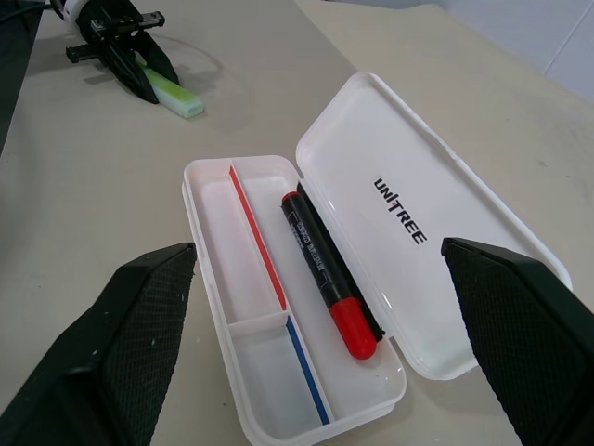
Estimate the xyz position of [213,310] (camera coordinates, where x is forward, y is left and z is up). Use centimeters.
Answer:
(21.1, 4.5, -5.1)

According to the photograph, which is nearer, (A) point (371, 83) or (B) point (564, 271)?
(B) point (564, 271)

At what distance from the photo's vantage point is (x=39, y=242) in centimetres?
23.0

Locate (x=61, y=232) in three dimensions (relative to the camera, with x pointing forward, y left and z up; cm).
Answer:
(23.7, 15.0, -0.7)

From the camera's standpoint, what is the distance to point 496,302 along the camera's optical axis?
0.08 meters

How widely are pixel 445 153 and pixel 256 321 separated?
0.14m

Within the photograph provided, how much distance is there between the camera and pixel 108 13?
33.5cm

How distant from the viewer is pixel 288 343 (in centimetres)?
20.8

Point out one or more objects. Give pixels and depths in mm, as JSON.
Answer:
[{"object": "red marker", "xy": [324, 266], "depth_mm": 230}]

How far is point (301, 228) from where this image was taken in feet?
0.82

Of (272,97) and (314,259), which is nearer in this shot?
(314,259)

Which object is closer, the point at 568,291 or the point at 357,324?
the point at 568,291

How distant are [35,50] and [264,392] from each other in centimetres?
41.0

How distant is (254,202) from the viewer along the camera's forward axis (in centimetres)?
27.5

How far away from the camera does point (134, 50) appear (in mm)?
379

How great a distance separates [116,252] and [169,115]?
15.9 centimetres

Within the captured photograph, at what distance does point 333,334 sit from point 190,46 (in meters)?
0.39

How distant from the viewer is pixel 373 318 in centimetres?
21.2
